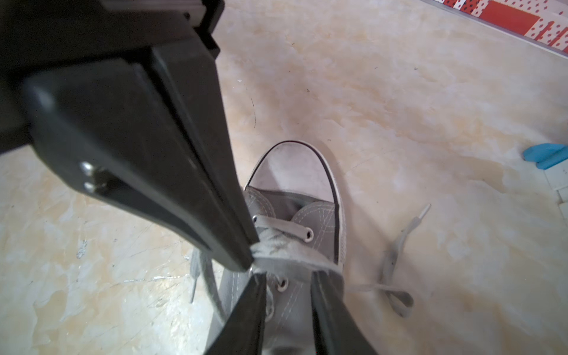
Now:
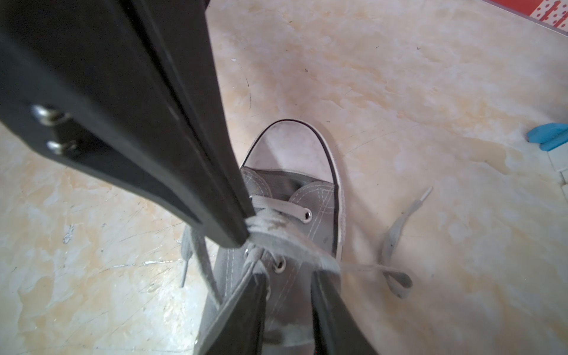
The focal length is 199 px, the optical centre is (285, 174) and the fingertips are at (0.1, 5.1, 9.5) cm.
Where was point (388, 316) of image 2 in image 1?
[389, 334]
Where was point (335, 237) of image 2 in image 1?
[336, 255]
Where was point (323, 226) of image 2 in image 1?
[324, 244]
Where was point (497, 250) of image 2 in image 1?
[495, 269]
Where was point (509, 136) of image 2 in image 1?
[505, 154]
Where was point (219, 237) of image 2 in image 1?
[227, 262]
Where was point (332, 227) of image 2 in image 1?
[333, 245]
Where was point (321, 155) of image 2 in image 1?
[321, 175]
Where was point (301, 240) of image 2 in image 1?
[303, 259]
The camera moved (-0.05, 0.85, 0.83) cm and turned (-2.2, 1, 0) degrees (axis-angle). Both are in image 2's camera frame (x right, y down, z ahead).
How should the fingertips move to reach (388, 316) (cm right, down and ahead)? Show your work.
Same point in image 1: (389, 334)
Lens distortion: small
With the camera's turn undone = (389, 334) rotated by (2.2, -1, 0) degrees = (382, 320)
Shift in x = 382 - 388 = -6 px, too small to triangulate
Depth by eye ≈ 13.8 cm
Right of the camera ≈ 7.1 cm
Down from the camera ≈ 9.2 cm
From the fingertips = (right, down, depth) - fingertips = (7.1, 9.2, 13.8) - (0.1, 5.1, 9.5) = (7.0, 4.1, 4.3) cm
Between the fingers? no
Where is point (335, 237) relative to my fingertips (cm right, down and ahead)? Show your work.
Same point in image 1: (336, 255)
Lens distortion: small, but non-square pixels can throw off triangulation
Depth by eye ≈ 13.0 cm
Right of the camera ≈ 3.3 cm
Down from the camera ≈ 3.9 cm
From the fingertips = (right, down, depth) - fingertips = (3.3, 3.9, 13.0) - (0.1, 5.1, 9.5) = (3.2, -1.2, 3.5) cm
Between the fingers? no
